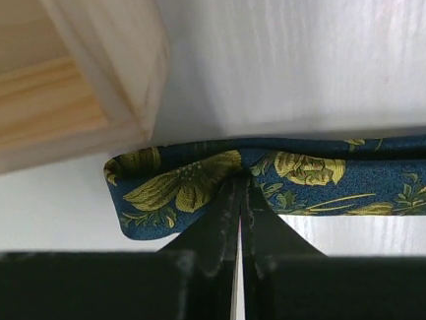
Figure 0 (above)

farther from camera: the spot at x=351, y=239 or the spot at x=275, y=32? The spot at x=351, y=239.
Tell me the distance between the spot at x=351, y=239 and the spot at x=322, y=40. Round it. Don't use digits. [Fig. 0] Four inches.
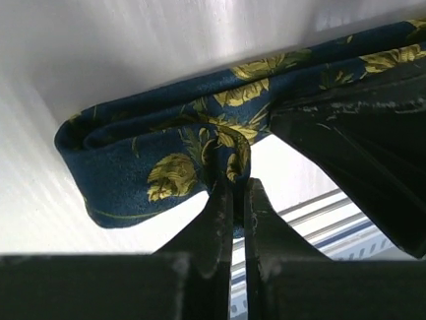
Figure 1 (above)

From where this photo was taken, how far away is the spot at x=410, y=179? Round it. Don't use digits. Five inches.
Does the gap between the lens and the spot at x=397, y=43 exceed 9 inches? Nope.
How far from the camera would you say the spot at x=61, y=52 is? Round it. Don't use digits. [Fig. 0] Five inches.
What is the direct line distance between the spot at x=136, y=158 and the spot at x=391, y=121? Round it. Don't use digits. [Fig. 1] Three inches.
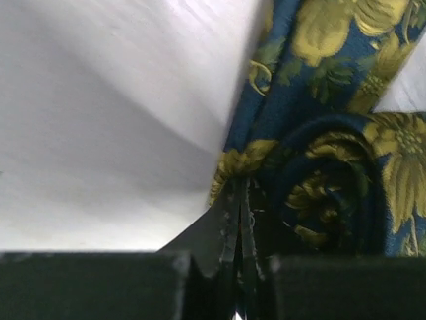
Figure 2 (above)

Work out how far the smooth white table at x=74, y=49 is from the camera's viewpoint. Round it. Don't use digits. Four inches.
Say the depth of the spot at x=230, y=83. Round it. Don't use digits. Five inches.
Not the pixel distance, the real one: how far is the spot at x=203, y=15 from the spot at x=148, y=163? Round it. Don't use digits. Two inches.
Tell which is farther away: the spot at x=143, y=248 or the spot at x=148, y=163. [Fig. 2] The spot at x=143, y=248.
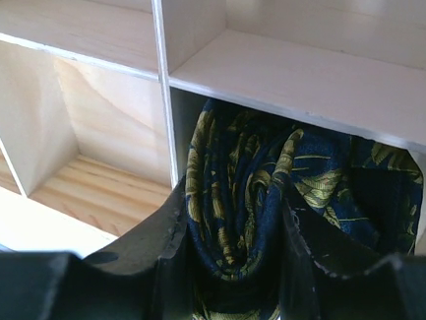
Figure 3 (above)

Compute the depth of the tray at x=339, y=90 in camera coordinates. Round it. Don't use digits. Five inches.
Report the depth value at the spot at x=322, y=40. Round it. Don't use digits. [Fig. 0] Four inches.
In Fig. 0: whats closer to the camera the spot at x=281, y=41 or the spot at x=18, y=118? The spot at x=18, y=118.
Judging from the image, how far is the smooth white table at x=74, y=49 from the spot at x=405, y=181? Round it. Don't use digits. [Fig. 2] Four inches.
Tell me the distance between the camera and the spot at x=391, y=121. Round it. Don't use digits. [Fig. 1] Five inches.
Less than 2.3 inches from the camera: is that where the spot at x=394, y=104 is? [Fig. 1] Nope.
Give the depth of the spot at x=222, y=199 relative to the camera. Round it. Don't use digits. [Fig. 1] Five inches.
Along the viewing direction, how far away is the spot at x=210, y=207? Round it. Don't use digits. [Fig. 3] Four inches.
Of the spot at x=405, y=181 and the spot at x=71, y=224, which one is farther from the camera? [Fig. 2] The spot at x=71, y=224.
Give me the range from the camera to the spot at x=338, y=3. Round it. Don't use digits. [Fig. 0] Four inches.
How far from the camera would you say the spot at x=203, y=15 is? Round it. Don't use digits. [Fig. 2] Four inches.
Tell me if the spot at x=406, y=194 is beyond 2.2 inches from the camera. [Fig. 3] Yep.
